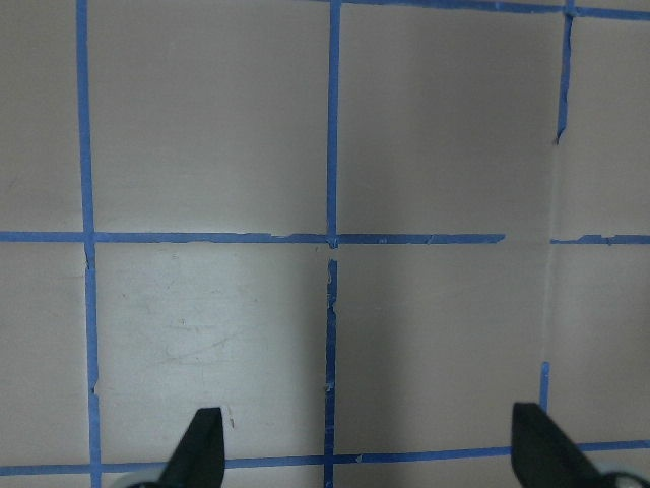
The picture puts the surface at x=159, y=352 at a depth of 18.9 in.
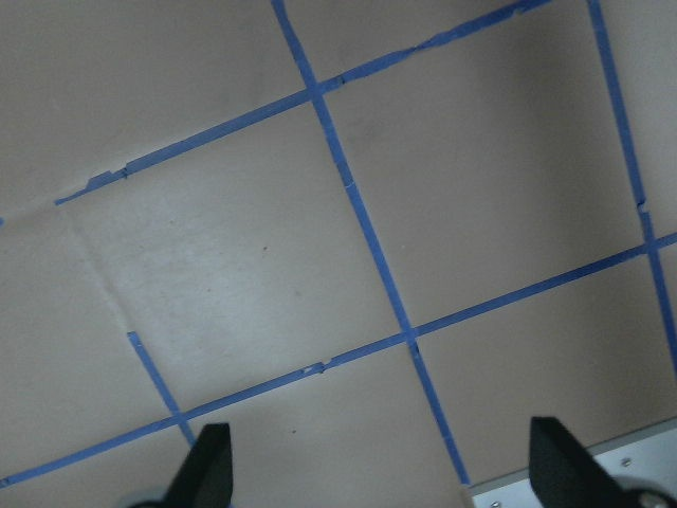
The picture puts the surface at x=617, y=307 at a depth of 18.5 in.
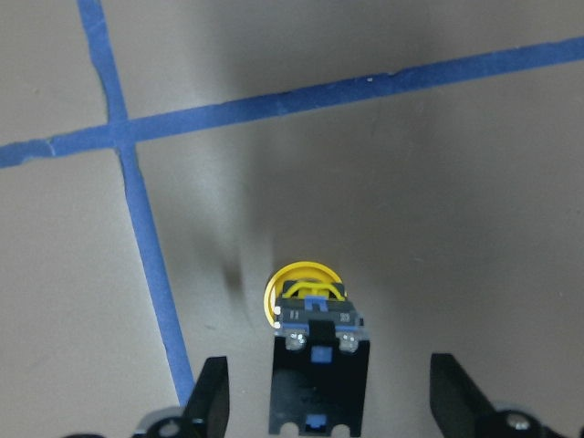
The picture puts the surface at x=59, y=195 at a depth of 7.5 in.
